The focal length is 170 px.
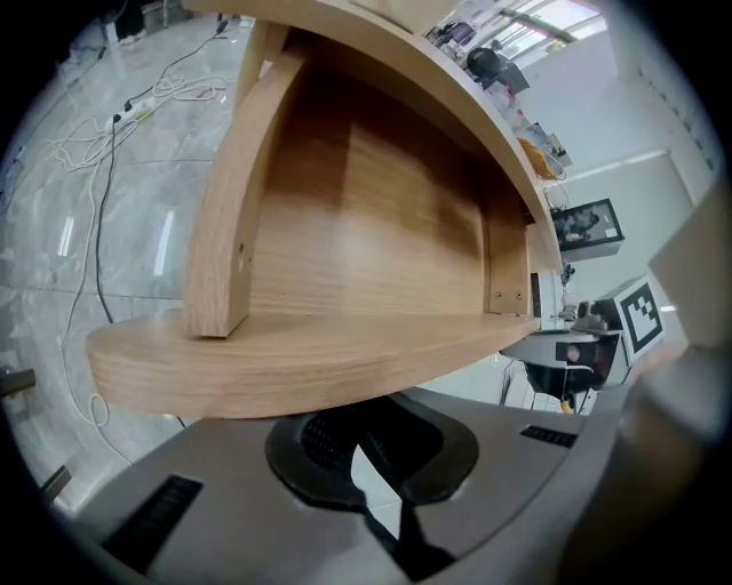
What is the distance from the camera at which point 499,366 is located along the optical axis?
105.9 centimetres

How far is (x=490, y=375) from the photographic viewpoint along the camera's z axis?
97.7 cm

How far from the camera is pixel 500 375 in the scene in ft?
3.48

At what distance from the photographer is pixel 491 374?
0.99 metres

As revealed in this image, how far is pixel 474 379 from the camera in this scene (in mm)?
877

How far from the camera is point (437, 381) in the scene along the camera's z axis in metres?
0.73
